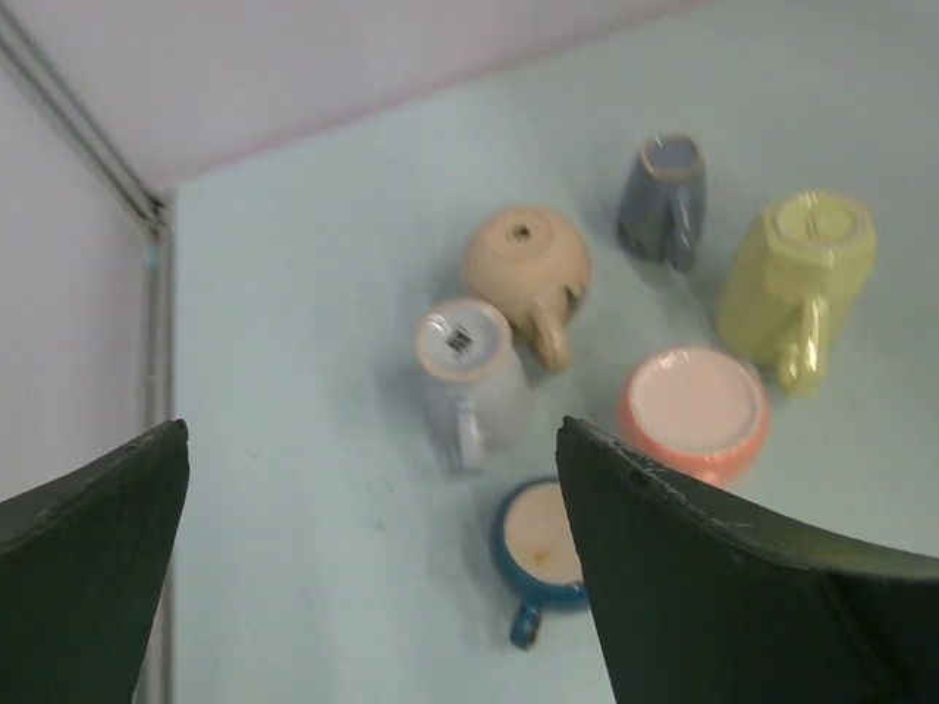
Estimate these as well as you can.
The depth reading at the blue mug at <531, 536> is 38 centimetres.
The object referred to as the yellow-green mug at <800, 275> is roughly 12 centimetres long.
